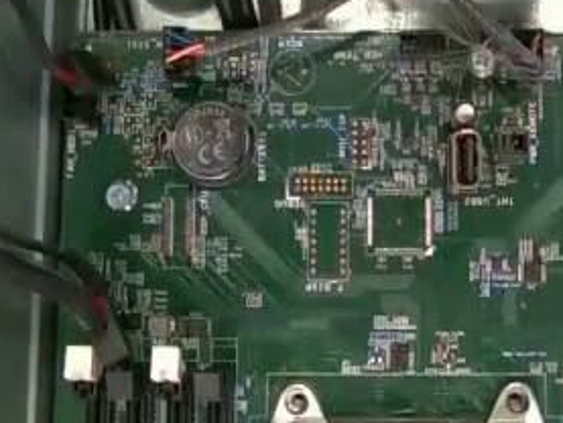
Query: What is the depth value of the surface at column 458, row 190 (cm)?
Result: about 20.4 cm
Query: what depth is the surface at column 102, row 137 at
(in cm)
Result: about 21.9 cm
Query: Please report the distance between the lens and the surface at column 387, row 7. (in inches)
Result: about 8.7 in
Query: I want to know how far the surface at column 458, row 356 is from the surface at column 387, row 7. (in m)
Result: about 0.097 m
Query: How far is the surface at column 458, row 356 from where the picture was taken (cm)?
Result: about 20.5 cm
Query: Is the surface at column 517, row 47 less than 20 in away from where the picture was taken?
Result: yep
